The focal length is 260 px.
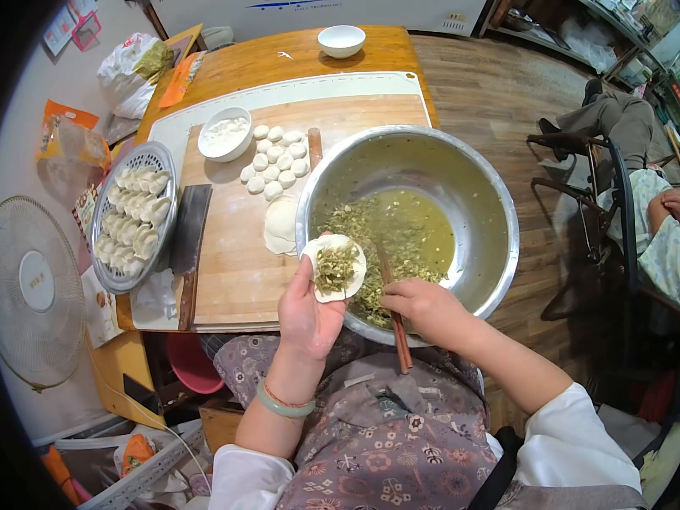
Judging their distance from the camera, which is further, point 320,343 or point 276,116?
point 276,116

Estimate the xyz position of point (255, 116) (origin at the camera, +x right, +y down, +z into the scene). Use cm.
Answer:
(-21.0, -31.8, 52.9)

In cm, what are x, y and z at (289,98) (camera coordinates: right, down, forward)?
(-14.0, -38.3, 56.0)

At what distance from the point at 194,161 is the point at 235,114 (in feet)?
0.490

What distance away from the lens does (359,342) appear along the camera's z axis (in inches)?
18.62

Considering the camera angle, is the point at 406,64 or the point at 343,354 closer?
the point at 343,354

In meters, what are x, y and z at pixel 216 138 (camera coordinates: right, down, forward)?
(-0.289, -0.256, 0.505)

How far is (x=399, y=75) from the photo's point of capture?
56.5cm

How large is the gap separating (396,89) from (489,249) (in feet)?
1.507

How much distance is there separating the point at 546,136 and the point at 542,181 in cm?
25.8

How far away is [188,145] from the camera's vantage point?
0.536 meters

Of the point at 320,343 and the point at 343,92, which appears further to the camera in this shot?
the point at 343,92

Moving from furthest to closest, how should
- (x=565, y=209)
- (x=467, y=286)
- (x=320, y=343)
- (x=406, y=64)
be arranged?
(x=565, y=209)
(x=406, y=64)
(x=467, y=286)
(x=320, y=343)

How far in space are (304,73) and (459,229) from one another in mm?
566

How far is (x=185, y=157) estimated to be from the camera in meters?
0.532

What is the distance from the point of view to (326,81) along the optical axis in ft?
1.870

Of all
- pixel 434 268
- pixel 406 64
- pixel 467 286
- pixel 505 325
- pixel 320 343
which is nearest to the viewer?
pixel 320 343

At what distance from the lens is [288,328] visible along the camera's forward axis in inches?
10.38

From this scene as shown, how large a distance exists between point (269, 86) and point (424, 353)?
2.357ft

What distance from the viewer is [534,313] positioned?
3.083 feet

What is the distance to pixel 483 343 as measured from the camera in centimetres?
27.4

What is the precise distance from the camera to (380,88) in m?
0.559

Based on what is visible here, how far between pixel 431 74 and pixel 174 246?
1.506 metres
